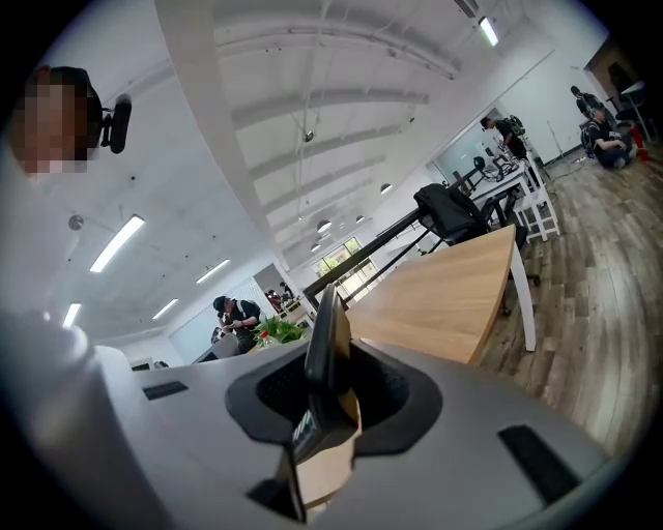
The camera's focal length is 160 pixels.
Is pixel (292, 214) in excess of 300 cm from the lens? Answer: yes
